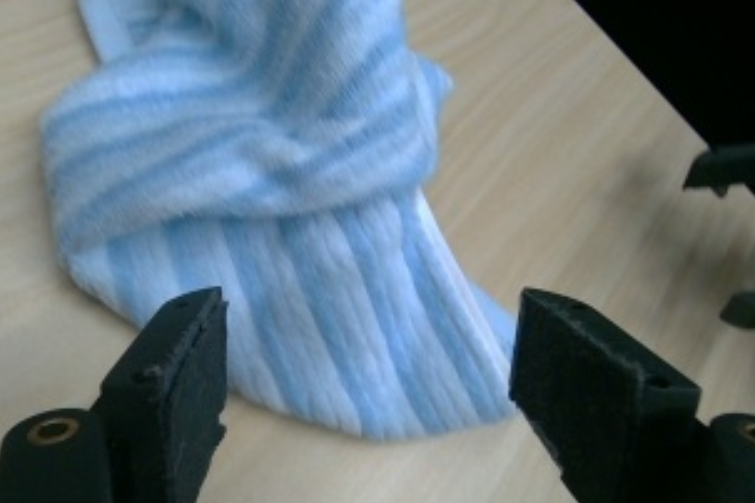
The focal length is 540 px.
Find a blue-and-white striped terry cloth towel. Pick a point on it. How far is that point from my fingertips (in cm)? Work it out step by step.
Where the fingertips would meet: pixel (370, 330), depth ≈ 11.4 cm
Blue-and-white striped terry cloth towel: pixel (240, 140), depth ≈ 16.0 cm
Ahead = object depth - fingertip depth = 16.0 - 11.4 = 4.6 cm
Right of the fingertips ≈ -3.4 cm
Down from the fingertips ≈ -5.3 cm
Total distance = √(ahead² + right² + down²) = √(4.6² + (-3.4)² + (-5.3)²) = 7.8 cm
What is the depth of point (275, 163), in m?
0.157
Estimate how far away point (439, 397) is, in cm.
18.1
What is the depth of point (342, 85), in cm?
15.9
